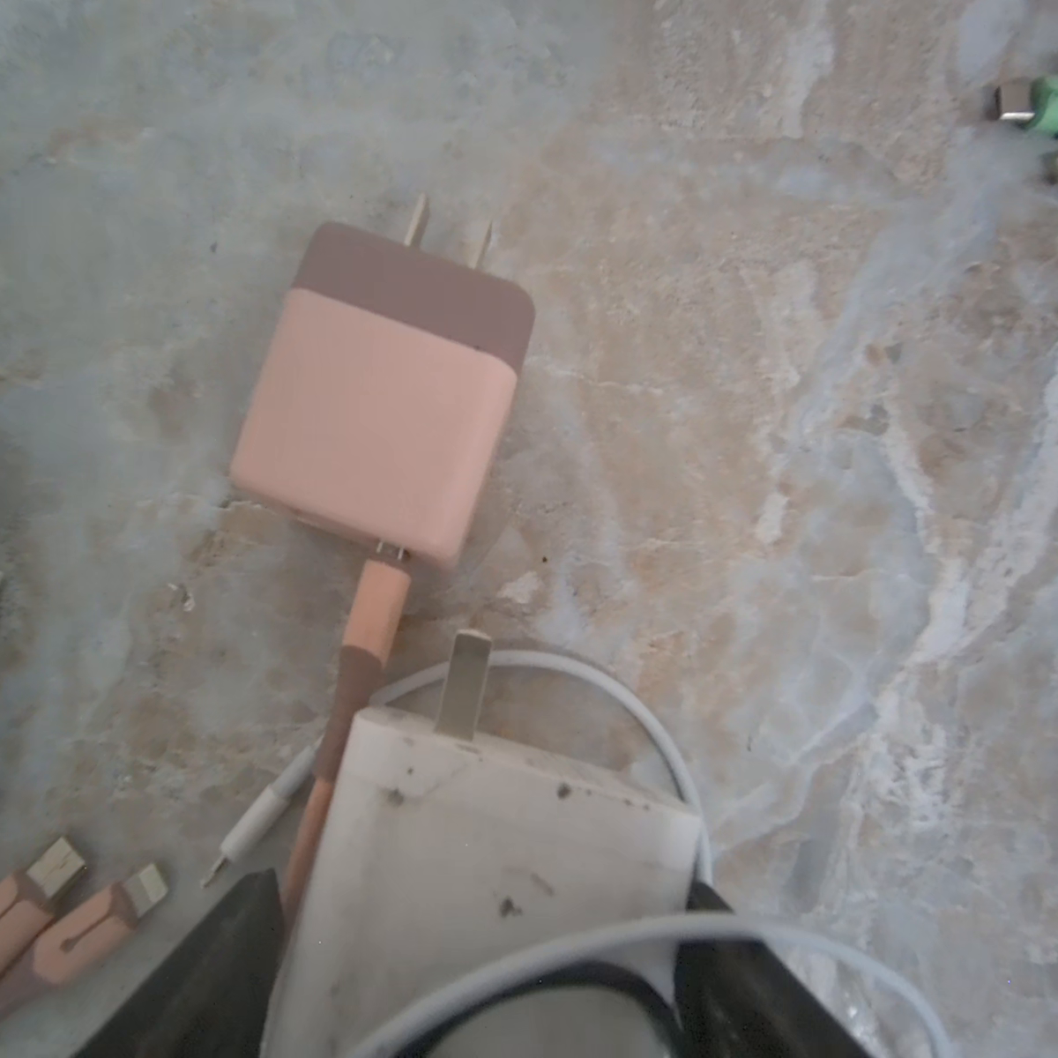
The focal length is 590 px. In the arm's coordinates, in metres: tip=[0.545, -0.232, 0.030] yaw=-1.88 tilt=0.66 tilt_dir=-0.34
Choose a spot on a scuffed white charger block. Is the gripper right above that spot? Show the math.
Scuffed white charger block: pixel (506, 843)
Going straight down, the gripper lands at: (467, 904)
Gap right in the image ≈ 0.006 m
Gap up in the image ≈ 0.012 m
Image right, in the arm's axes = (cos(yaw), sin(yaw)) = (cos(-1.88), sin(-1.88)) = (-0.304, -0.953)
Image up, in the arm's axes = (-sin(yaw), cos(yaw)) = (0.953, -0.304)
Move = gap right · image right + gap up · image up = 0.006 · (-0.304, -0.953) + 0.012 · (0.953, -0.304) = (0.010, -0.009) m
Goal = tip + move = (0.545, -0.232) + (0.010, -0.009) = (0.555, -0.241) m
Length of the move = √(0.010² + (-0.009)²) = 0.013 m
Lined up (within 0.02 m)? 0.013 < 0.02, so yes
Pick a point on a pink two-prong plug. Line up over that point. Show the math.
Pink two-prong plug: pixel (378, 404)
Going straight down, the gripper lands at: (467, 904)
Gap right in the image ≈ -0.015 m
Gap up in the image ≈ 0.075 m
Image right, in the arm's axes = (cos(yaw), sin(yaw)) = (cos(-1.88), sin(-1.88)) = (-0.304, -0.953)
Image up, in the arm's axes = (-sin(yaw), cos(yaw)) = (0.953, -0.304)
Move = gap right · image right + gap up · image up = -0.015 · (-0.304, -0.953) + 0.075 · (0.953, -0.304) = (0.076, -0.009) m
Goal = tip + move = (0.545, -0.232) + (0.076, -0.009) = (0.621, -0.241) m
Length of the move = √(0.076² + (-0.009)²) = 0.077 m
Lined up before the move (within 0.02 m)? 0.077 ≥ 0.02, so no
